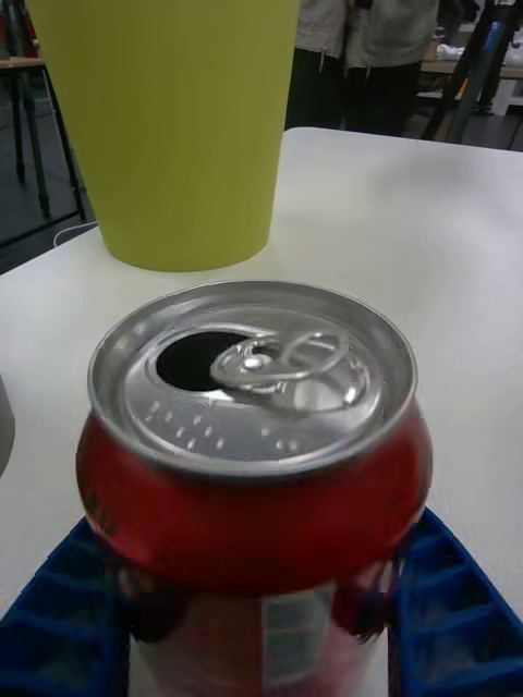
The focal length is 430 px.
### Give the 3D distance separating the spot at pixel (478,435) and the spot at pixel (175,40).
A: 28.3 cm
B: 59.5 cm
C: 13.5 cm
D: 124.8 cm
A

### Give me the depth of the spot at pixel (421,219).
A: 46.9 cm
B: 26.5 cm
A

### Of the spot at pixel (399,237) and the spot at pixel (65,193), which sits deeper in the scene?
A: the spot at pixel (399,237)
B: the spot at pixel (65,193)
B

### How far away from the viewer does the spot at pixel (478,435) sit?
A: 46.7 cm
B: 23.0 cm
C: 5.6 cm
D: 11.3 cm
B

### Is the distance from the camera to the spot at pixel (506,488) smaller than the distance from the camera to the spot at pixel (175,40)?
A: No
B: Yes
B

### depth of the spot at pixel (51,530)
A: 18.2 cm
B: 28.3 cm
A

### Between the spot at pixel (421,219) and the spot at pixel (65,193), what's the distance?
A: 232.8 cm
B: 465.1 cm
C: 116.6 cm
A

